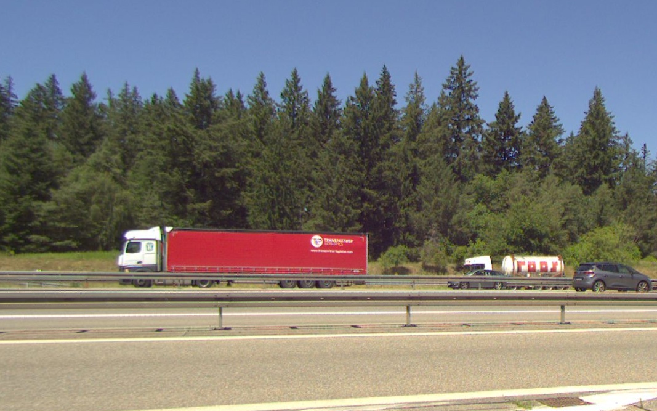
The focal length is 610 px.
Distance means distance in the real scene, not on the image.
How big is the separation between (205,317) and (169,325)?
1.96m

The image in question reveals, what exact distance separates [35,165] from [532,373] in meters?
87.7

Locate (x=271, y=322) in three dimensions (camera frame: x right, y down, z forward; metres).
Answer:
(-1.21, 2.46, 13.49)

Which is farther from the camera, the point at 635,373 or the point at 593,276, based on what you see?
the point at 593,276

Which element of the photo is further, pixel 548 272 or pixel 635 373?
pixel 548 272

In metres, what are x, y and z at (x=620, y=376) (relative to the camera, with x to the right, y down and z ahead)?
(3.54, 1.99, 6.78)

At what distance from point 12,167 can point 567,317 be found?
84.2 metres

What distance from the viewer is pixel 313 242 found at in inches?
1738

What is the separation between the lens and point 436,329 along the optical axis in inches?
447

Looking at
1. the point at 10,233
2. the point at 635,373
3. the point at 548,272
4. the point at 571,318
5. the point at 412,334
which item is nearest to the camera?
the point at 635,373

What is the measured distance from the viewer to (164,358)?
8493 millimetres

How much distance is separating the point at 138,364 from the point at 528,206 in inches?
2888

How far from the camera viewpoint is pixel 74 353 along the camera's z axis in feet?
28.9

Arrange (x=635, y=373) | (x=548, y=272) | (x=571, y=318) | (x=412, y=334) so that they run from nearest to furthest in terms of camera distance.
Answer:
(x=635, y=373) < (x=412, y=334) < (x=571, y=318) < (x=548, y=272)

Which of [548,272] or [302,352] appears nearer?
[302,352]

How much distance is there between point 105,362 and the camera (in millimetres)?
8106

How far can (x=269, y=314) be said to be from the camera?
1547cm

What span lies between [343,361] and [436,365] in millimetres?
1237

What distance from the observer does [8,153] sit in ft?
279

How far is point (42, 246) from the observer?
83773 mm

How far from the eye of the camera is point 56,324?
13451 mm

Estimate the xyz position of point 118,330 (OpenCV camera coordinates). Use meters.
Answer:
(-3.64, 2.16, 11.40)

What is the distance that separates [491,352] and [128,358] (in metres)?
4.99
